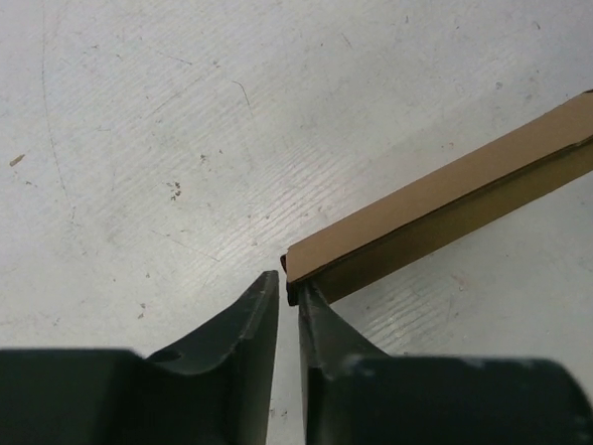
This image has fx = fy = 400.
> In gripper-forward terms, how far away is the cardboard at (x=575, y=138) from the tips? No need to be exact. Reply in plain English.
27 millimeters.
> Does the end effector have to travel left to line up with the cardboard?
No.
